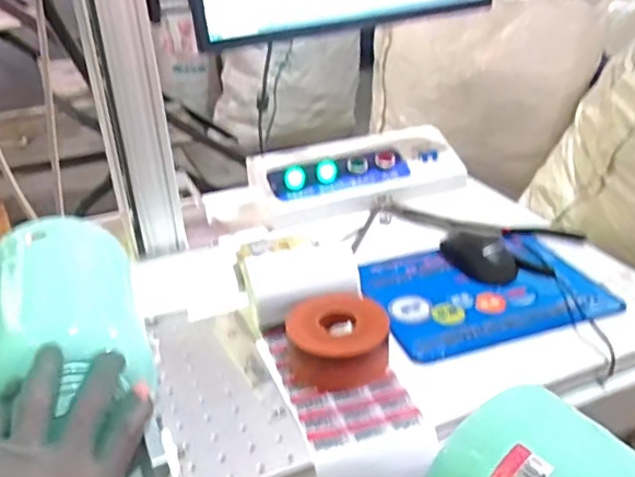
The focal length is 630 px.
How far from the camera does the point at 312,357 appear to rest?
59.9 centimetres

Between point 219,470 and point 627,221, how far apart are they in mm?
868

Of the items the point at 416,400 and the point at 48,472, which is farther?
the point at 416,400

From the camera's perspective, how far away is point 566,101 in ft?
4.309

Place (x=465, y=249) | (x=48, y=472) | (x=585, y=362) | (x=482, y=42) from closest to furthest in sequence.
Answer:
1. (x=48, y=472)
2. (x=585, y=362)
3. (x=465, y=249)
4. (x=482, y=42)

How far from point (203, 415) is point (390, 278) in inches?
11.45

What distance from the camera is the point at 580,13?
122.2 centimetres

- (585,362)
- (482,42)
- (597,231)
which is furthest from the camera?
(482,42)

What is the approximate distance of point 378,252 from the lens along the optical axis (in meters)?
0.840

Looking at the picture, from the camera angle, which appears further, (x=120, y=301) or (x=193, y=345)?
(x=193, y=345)

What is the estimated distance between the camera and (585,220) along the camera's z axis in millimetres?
1165

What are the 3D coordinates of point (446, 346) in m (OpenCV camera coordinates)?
(0.131, 0.109, 0.641)

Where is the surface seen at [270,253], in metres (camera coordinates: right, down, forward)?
(-0.057, 0.018, 0.770)

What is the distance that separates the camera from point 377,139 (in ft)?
3.302

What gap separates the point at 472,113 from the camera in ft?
4.699

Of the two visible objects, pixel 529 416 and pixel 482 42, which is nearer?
pixel 529 416

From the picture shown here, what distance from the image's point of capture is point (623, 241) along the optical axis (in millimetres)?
1112

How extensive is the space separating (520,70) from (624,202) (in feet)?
1.287

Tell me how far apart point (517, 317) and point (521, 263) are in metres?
0.112

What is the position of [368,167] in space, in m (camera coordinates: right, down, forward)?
(0.077, -0.106, 0.953)

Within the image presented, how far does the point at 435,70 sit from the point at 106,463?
4.036ft

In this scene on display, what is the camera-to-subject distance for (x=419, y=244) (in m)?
0.843

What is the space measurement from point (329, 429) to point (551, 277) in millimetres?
352
